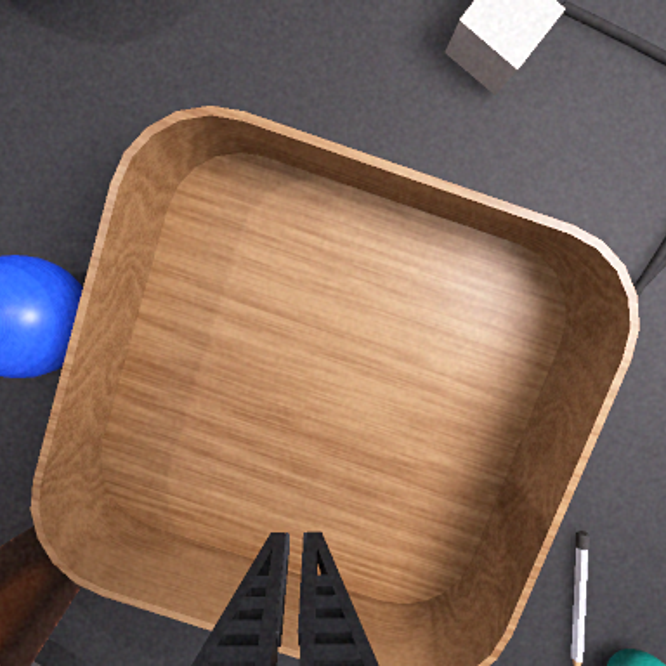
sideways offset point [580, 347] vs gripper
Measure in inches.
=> Right: 5.9 inches.
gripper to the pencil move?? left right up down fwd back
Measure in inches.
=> Right: 6.8 inches, then down: 6.3 inches, then forward: 3.6 inches.
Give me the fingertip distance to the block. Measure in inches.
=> Approx. 9.7 inches.
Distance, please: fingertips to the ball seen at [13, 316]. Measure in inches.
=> Approx. 7.0 inches.
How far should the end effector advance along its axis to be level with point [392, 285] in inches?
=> Approx. 6.2 inches.
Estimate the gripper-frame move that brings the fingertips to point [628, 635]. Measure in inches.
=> Right: 8.3 inches, then down: 7.7 inches, then forward: 3.4 inches.
